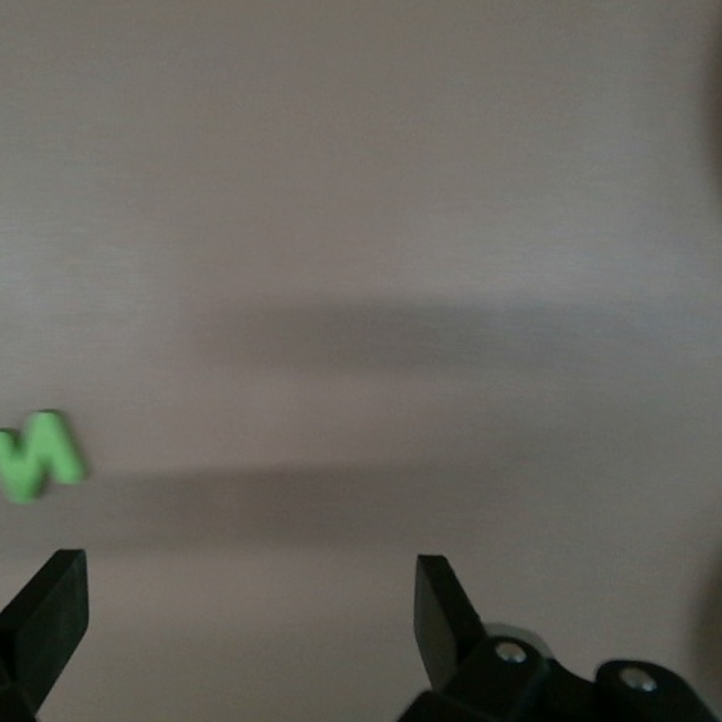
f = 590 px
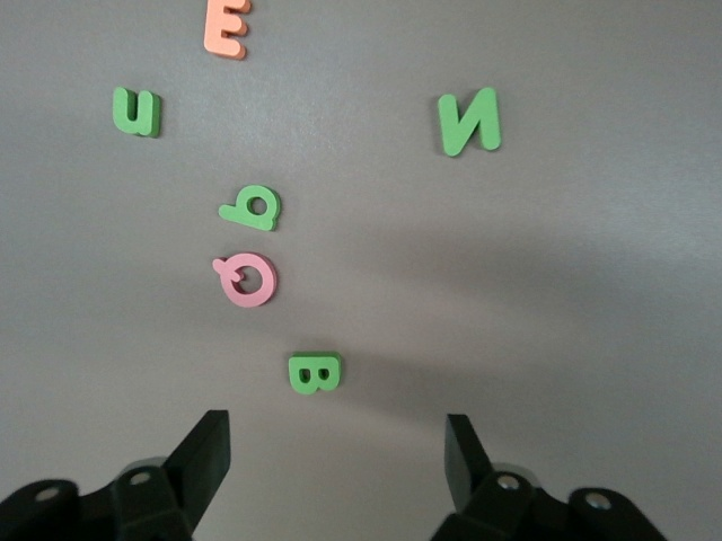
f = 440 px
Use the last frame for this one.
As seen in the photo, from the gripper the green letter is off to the right.
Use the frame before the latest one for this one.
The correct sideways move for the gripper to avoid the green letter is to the right.
